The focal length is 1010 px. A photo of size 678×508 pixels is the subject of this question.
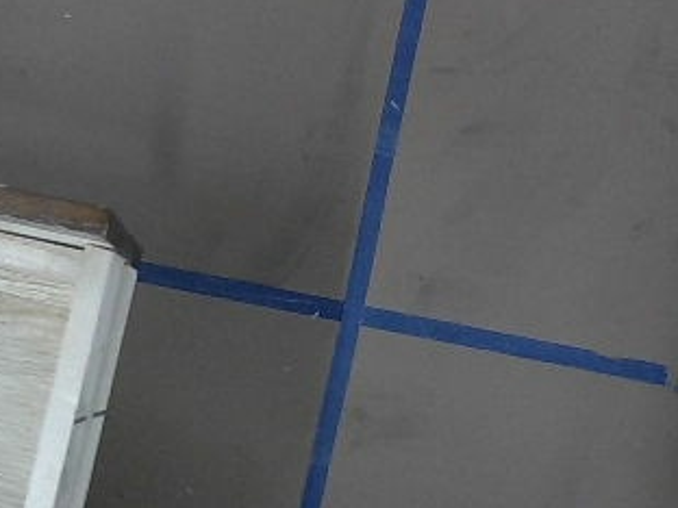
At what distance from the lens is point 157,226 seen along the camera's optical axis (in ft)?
1.570

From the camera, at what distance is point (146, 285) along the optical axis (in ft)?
1.568

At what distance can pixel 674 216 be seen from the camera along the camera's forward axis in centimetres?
49.3

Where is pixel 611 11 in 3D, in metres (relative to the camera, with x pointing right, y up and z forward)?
(0.126, 0.111, 0.493)

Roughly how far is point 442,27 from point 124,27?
148mm

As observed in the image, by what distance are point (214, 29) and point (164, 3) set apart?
0.086 ft

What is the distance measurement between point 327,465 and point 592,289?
151 mm

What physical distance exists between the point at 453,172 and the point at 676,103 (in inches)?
4.29

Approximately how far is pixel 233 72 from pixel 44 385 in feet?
0.626

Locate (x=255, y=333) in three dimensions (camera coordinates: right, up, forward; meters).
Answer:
(-0.040, -0.038, 0.480)

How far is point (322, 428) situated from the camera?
48.1 cm

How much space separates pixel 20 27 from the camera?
0.477 meters

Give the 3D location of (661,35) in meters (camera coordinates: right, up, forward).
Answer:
(0.149, 0.101, 0.495)

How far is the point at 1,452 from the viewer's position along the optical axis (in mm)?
353

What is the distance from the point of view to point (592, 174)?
1.612 feet

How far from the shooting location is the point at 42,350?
35.8cm

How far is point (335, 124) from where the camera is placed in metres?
0.485

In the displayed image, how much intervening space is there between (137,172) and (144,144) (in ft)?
0.044
